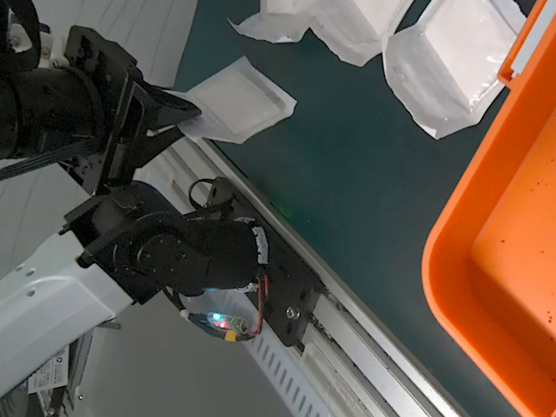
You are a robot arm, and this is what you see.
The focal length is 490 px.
The surface at (384, 255) vs the surface at (214, 402), which is nearer the lens? Answer: The surface at (384, 255)
The surface at (416, 400) is how far from the camera? Answer: 35.1 centimeters
Is the surface at (332, 377) less than 100 centimeters out from the lens? Yes or no? Answer: Yes
How far back from the lens is the surface at (514, 163)? Answer: 19.0 centimeters
